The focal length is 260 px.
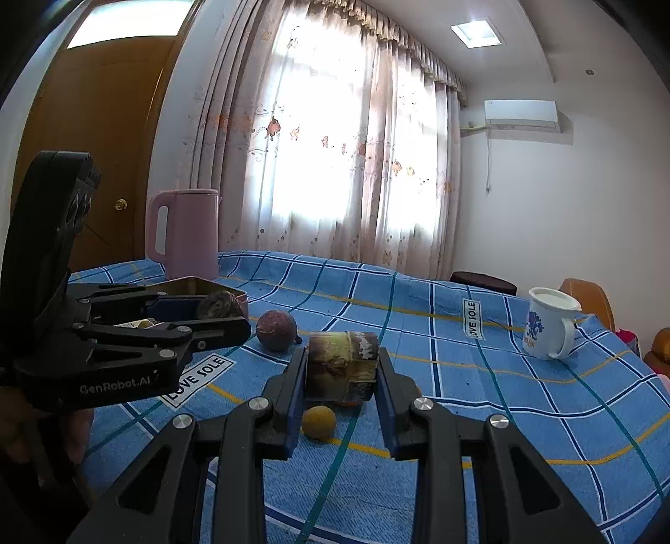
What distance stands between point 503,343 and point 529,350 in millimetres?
51

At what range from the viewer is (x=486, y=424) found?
6.2cm

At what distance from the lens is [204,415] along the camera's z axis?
0.170 meters

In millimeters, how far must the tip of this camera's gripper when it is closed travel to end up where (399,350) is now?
215

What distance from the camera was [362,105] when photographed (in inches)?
52.41

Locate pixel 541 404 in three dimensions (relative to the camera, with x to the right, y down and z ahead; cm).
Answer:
(22.8, 13.0, 19.8)

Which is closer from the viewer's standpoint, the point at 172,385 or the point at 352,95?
the point at 172,385

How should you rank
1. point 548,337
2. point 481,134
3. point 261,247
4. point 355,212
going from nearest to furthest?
point 548,337 < point 261,247 < point 355,212 < point 481,134

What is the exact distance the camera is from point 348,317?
1.359 feet

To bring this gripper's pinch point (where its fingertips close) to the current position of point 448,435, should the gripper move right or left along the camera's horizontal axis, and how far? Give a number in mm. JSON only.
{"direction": "right", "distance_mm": 30}

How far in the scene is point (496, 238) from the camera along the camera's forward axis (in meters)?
2.139

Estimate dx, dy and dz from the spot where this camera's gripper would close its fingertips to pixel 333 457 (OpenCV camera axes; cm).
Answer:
(-0.5, 8.3, 2.4)

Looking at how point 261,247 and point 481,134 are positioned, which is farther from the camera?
point 481,134

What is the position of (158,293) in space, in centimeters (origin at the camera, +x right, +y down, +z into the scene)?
(-12.8, 0.4, 15.1)

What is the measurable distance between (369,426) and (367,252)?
155.0 cm

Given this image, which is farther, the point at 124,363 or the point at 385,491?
the point at 385,491

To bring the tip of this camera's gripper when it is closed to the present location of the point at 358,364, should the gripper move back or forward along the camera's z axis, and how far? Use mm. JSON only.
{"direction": "back", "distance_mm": 28}

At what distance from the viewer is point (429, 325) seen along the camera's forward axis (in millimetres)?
409

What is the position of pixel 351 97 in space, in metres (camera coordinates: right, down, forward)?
(0.084, -1.215, 1.304)

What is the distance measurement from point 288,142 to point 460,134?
2106 mm

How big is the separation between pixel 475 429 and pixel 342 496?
4.29 inches

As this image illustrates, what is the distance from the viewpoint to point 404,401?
78mm

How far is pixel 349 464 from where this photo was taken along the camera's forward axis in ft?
0.484

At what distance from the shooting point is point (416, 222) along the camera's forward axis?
2063 millimetres

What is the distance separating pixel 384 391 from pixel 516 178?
270.7cm

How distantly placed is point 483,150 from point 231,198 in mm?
2443

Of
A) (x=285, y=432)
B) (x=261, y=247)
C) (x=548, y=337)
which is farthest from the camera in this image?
(x=261, y=247)
